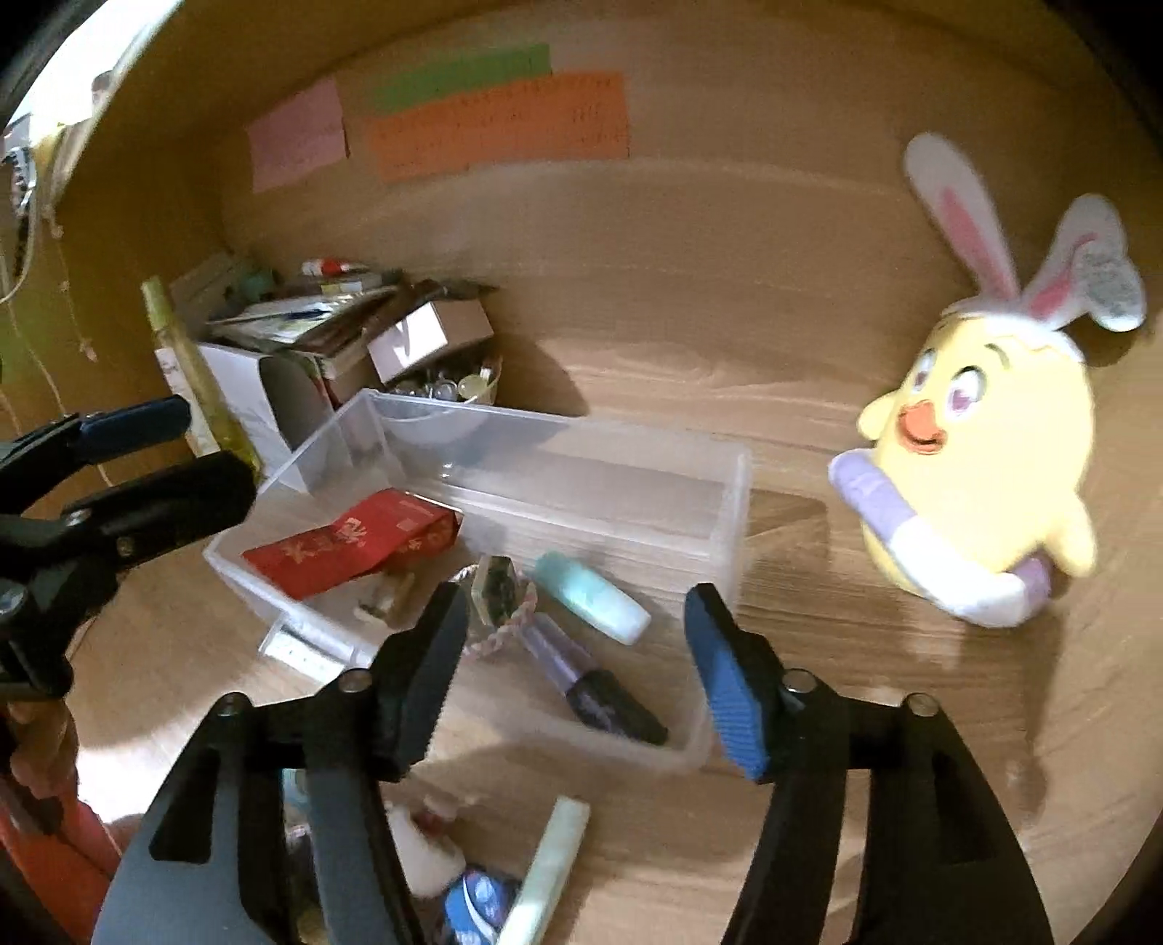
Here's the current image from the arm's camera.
Query: To line the red envelope up horizontally with the mint tube in the image, which way should it slide, right or left?
Result: right
Query: If a robot correctly reported which side of the red envelope the mint tube is on, what did it report, left or right?
Result: right
